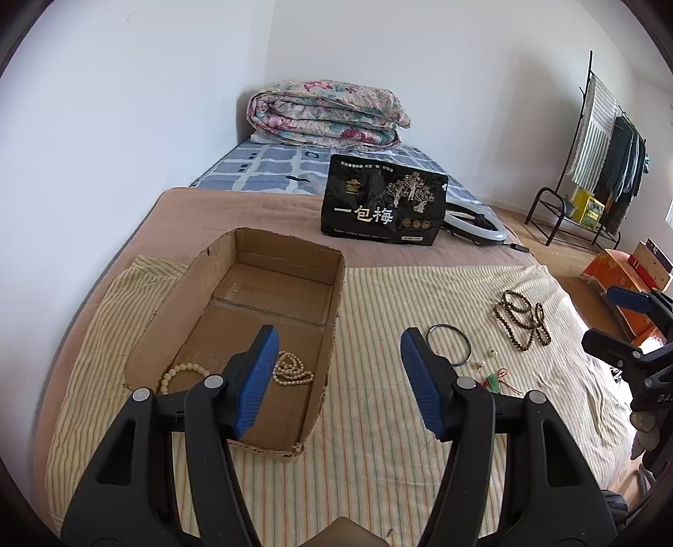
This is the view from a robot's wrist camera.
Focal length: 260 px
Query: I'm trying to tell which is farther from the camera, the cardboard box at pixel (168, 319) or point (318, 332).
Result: point (318, 332)
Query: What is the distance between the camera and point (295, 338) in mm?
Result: 290
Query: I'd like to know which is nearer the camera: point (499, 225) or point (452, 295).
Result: point (452, 295)
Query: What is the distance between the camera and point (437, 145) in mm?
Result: 1563
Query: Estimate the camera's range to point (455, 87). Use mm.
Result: 1288
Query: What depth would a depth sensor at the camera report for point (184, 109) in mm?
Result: 502
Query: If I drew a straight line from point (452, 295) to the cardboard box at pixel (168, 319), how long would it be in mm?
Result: 403
